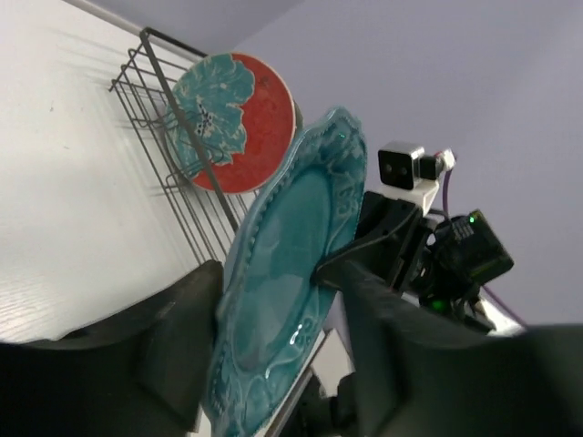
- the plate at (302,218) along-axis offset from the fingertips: 6.6 cm
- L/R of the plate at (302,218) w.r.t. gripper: right
